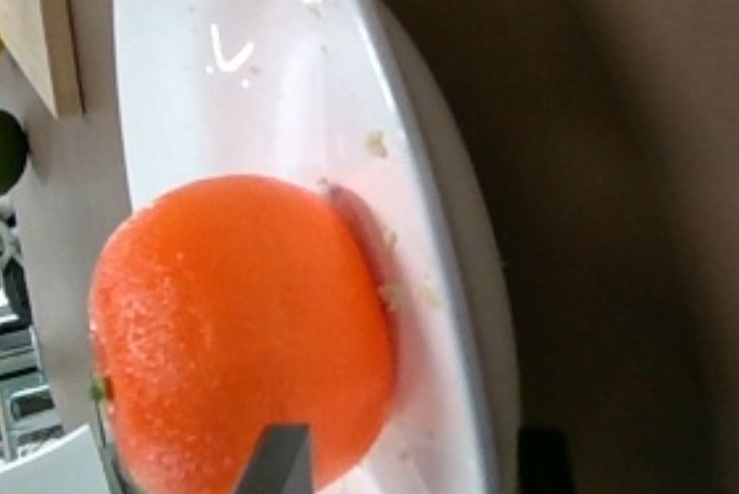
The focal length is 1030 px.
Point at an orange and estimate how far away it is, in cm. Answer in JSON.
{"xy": [238, 318], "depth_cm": 20.1}
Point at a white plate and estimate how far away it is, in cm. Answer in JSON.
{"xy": [259, 59], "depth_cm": 25.9}
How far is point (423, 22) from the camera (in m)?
0.203
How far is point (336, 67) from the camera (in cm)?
22.9
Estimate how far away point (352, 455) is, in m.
0.216
